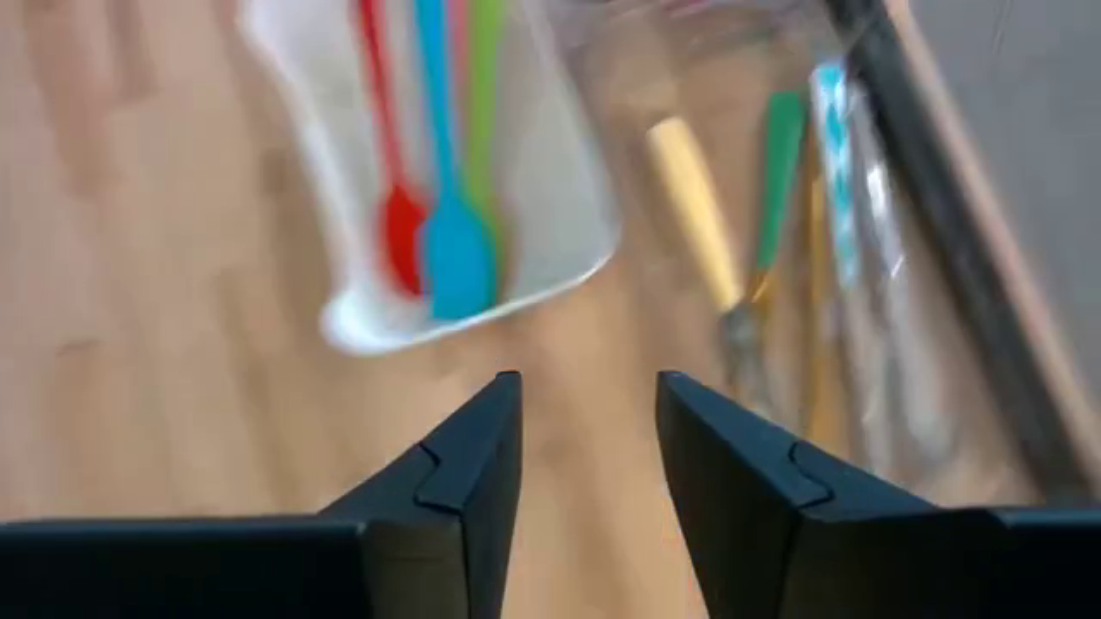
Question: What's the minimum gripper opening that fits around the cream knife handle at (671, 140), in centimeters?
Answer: 2.4 centimeters.

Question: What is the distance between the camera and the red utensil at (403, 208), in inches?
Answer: 12.1 inches.

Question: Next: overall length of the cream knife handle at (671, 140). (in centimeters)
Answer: 11.3 centimeters.

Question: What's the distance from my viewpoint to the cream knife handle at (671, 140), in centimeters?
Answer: 32.2 centimeters.

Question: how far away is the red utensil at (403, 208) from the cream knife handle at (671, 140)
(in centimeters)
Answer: 15.7 centimeters.

